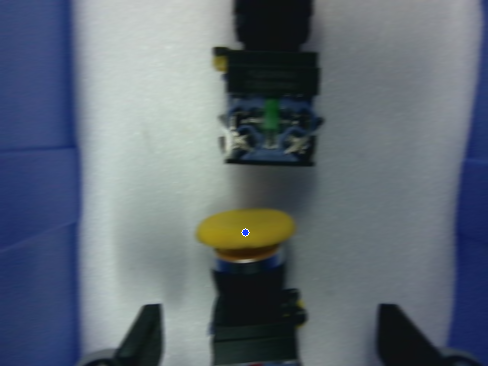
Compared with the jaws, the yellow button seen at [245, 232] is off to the left.
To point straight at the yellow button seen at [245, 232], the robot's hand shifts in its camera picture up.
